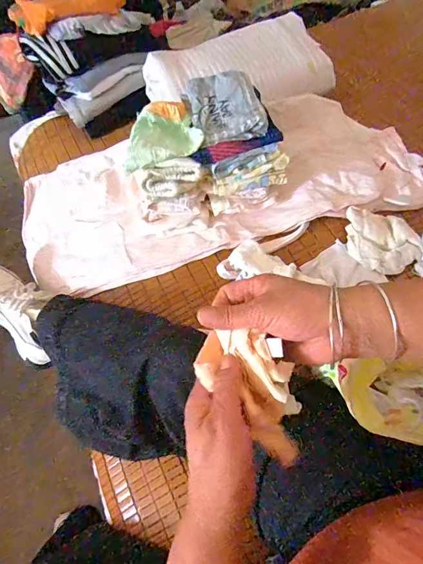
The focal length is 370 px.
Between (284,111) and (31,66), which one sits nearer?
(284,111)

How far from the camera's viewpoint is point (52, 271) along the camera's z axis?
32.28 inches

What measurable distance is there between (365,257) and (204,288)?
29.9cm

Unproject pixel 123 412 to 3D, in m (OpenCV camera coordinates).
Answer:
(-0.140, 0.206, 0.594)

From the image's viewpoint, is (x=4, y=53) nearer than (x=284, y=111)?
No

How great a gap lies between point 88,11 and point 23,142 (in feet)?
1.431

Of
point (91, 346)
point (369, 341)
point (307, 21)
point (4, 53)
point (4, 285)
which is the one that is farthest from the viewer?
point (307, 21)

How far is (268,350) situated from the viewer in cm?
30.8

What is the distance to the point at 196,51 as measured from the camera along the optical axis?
0.878m

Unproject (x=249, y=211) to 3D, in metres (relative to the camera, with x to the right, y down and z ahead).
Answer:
(0.079, -0.145, 0.769)

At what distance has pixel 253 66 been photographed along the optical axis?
35.09 inches

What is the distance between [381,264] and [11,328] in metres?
0.738

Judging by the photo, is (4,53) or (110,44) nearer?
(110,44)

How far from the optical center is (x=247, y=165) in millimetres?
682

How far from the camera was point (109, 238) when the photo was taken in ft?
2.627

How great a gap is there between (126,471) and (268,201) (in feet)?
1.823

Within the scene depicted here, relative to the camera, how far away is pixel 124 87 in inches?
37.27

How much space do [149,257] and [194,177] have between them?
0.603 feet

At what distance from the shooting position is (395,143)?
2.747 feet

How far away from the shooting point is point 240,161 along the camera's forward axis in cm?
67.0

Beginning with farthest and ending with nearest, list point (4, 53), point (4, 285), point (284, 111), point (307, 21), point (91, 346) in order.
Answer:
point (307, 21) → point (4, 53) → point (284, 111) → point (4, 285) → point (91, 346)

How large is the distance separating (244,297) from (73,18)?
85.3 centimetres

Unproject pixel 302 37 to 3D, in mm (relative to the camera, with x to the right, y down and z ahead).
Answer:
(231, -617, 947)
